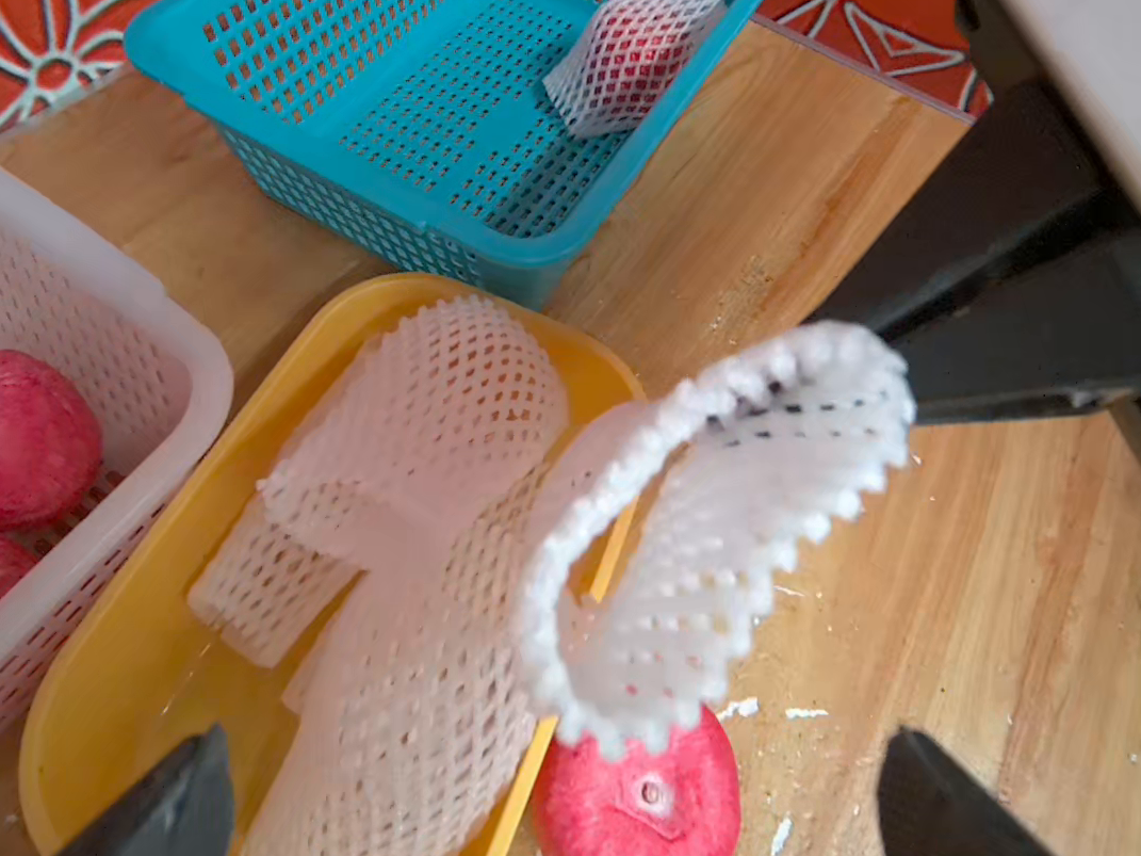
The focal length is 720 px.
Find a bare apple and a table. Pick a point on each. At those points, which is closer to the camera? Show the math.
Bare apple: pixel (638, 828), depth ≈ 25.5 cm
Table: pixel (993, 606), depth ≈ 34.0 cm
Comparison: 25.5 < 34.0
Closer to the camera: bare apple
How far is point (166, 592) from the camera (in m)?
0.259
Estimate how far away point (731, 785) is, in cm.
27.4
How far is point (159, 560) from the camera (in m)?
0.255
